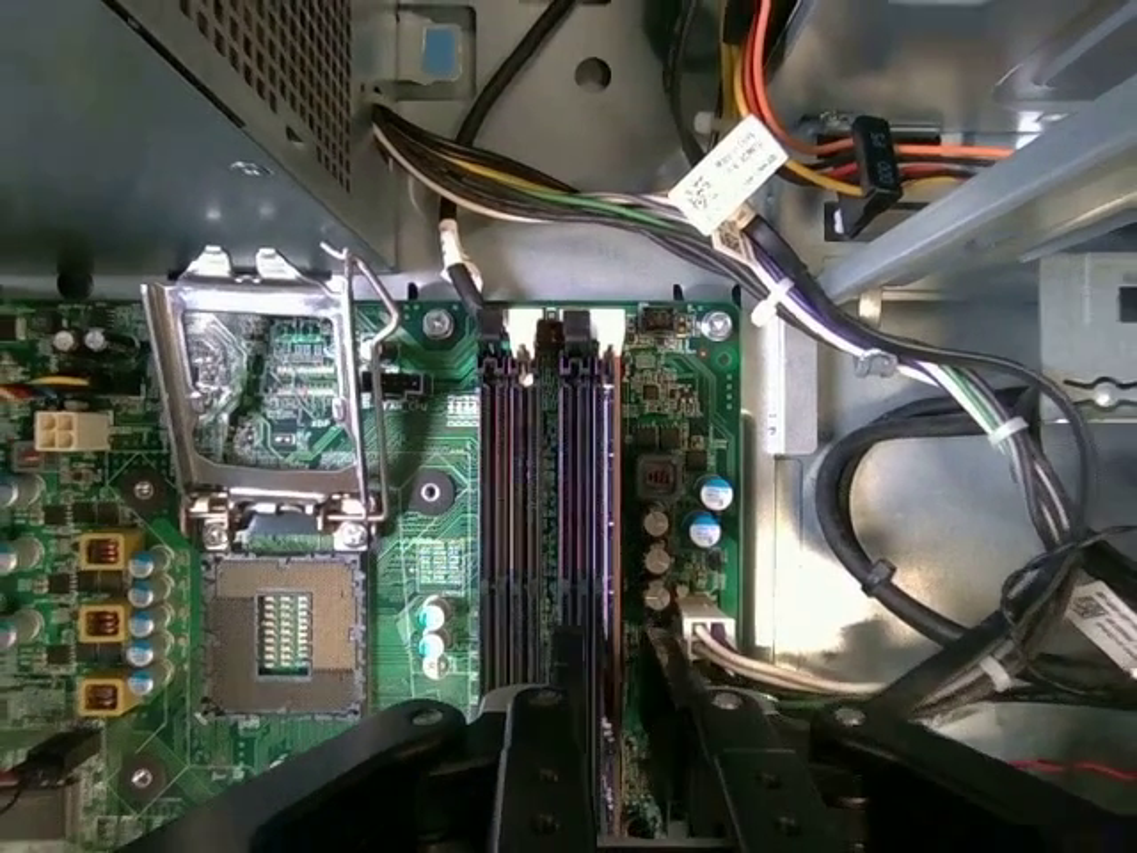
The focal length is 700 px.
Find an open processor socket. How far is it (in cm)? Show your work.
Pixel: (285, 624)
Edges: (206, 635), (363, 635)
Span in pixels = 363 - 206 = 157 px
Real span ~ 4.0 cm
Distance from the camera = focal length * real span / span in pixels = 700 * 4.0 / 157 = 17.8 cm
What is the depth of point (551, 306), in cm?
18.3
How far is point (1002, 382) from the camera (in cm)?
14.8
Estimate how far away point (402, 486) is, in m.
0.18
